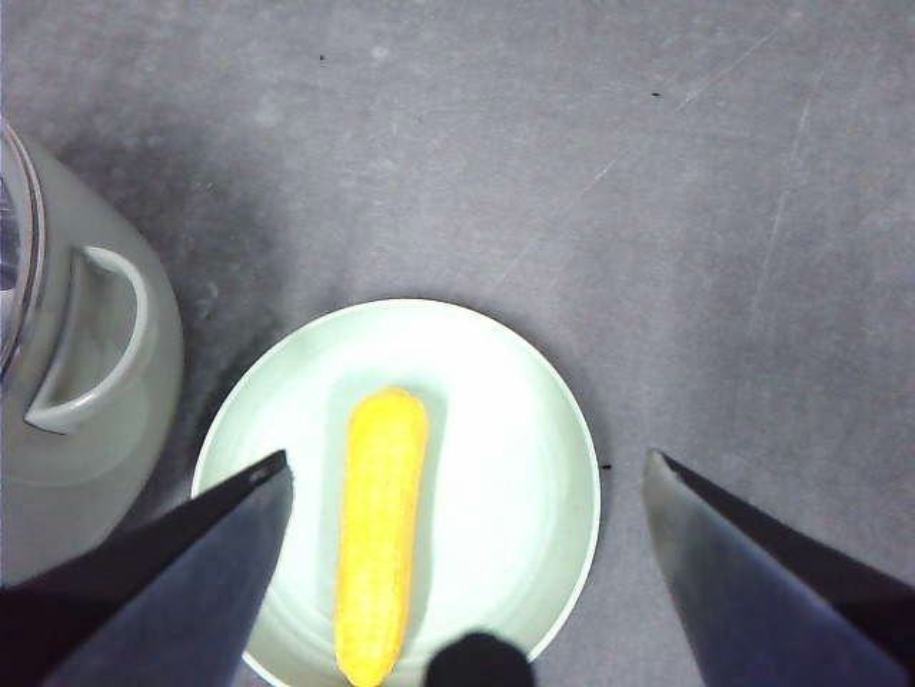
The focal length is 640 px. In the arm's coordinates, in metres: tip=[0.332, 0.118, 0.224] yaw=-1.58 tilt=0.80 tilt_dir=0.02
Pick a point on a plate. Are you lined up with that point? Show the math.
Plate: pixel (509, 493)
Spot straight below the gripper: (473, 565)
Offset right in the image ~ 0.018 m
Offset up in the image ~ 0.035 m
Image right, in the arm's axes = (cos(yaw), sin(yaw)) = (cos(-1.58), sin(-1.58)) = (-0.009, -1.000)
Image up, in the arm's axes = (-sin(yaw), cos(yaw)) = (1.000, -0.009)
Move = offset right * image right + offset up * image up = 0.018 * (-0.009, -1.000) + 0.035 * (1.000, -0.009) = (0.035, -0.018) m
Target = tip + move = (0.332, 0.118) + (0.035, -0.018) = (0.367, 0.100) m
Length of the move = sqrt(0.035**2 + (-0.018)**2) = 0.039 m
Lined up (within 0.02 m)? 0.039 >= 0.02, so no
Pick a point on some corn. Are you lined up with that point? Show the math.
Corn: pixel (389, 428)
Spot straight below the gripper: (473, 565)
Offset right in the image ~ -0.042 m
Offset up in the image ~ 0.059 m
Image right, in the arm's axes = (cos(yaw), sin(yaw)) = (cos(-1.58), sin(-1.58)) = (-0.009, -1.000)
Image up, in the arm's axes = (-sin(yaw), cos(yaw)) = (1.000, -0.009)
Move = offset right * image right + offset up * image up = -0.042 * (-0.009, -1.000) + 0.059 * (1.000, -0.009) = (0.059, 0.041) m
Target = tip + move = (0.332, 0.118) + (0.059, 0.041) = (0.391, 0.159) m
Length of the move = sqrt(0.059**2 + 0.041**2) = 0.072 m
Lined up (within 0.02 m)? 0.072 >= 0.02, so no
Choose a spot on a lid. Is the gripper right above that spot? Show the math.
Lid: pixel (20, 199)
Spot straight below the gripper: (473, 565)
Offset right in the image ~ -0.180 m
Offset up in the image ~ 0.124 m
Image right, in the arm's axes = (cos(yaw), sin(yaw)) = (cos(-1.58), sin(-1.58)) = (-0.009, -1.000)
Image up, in the arm's axes = (-sin(yaw), cos(yaw)) = (1.000, -0.009)
Move = offset right * image right + offset up * image up = -0.180 * (-0.009, -1.000) + 0.124 * (1.000, -0.009) = (0.126, 0.179) m
Target = tip + move = (0.332, 0.118) + (0.126, 0.179) = (0.458, 0.297) m
Length of the move = sqrt(0.126**2 + 0.179**2) = 0.219 m
Lined up (within 0.02 m)? 0.219 >= 0.02, so no
